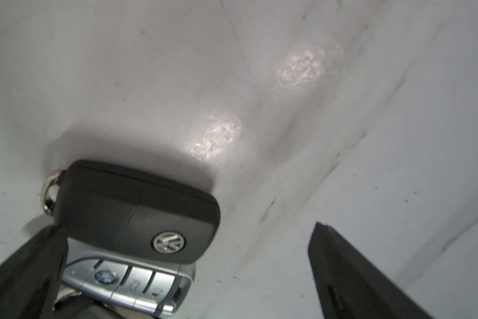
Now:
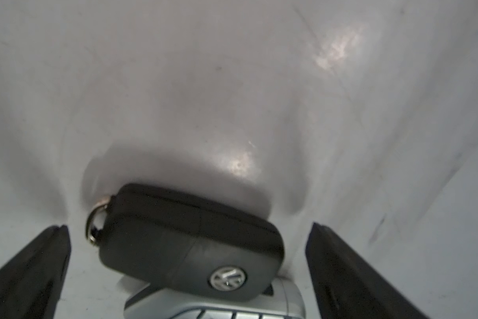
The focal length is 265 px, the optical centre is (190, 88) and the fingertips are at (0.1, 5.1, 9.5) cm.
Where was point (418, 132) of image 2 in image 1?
[308, 127]
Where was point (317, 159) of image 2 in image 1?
[223, 137]
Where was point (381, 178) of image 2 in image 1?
[275, 163]
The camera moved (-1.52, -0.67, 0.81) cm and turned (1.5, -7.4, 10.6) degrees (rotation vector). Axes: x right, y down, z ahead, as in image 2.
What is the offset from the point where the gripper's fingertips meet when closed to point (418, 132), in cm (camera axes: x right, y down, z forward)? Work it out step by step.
Same point in image 1: (308, 127)
Lens distortion: small
With the camera's turn undone = (308, 127) rotated by (-1.5, 7.4, -10.6) degrees = (358, 110)
Parallax in x = 358 - 418 = -60 px
Pixels from centre = 358 - 190 = 168 px
Depth = (focal length * move right - pixels from centre * move ahead) / parallax = (265 * (-1.52) - 168 * 0.81) / (-60) = (-402.8 - 136.08) / (-60) = -538.88 / (-60) = 9.0 cm
Right of the camera = (x - centre x) * depth / focal length = (418 - 190) * 9.0 / 265 = 7.7 cm
Down from the camera = (y - centre y) * depth / focal length = (132 - 88) * 9.0 / 265 = 1.5 cm
Offset = (right, down, depth) - fingertips = (7.7, 1.5, 9.0) - (0.1, 5.1, 9.5) = (7.6, -3.6, -0.5) cm
Would the fingertips close on that exact spot? no
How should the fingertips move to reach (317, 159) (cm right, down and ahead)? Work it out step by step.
Same point in image 1: (223, 137)
Lens distortion: small
With the camera's turn undone = (223, 137) rotated by (-1.5, 7.4, -10.6) degrees = (268, 135)
Parallax in x = 268 - 317 = -49 px
Pixels from centre = 268 - 190 = 78 px
Depth = (focal length * move right - pixels from centre * move ahead) / parallax = (265 * (-1.52) - 78 * 0.81) / (-49) = (-402.8 - 63.18) / (-49) = -465.98 / (-49) = 9.5 cm
Right of the camera: about 4.6 cm
Down from the camera: about 2.4 cm
Offset = (right, down, depth) - fingertips = (4.6, 2.4, 9.5) - (0.1, 5.1, 9.5) = (4.5, -2.7, 0.0) cm
Would the fingertips close on that exact spot? no
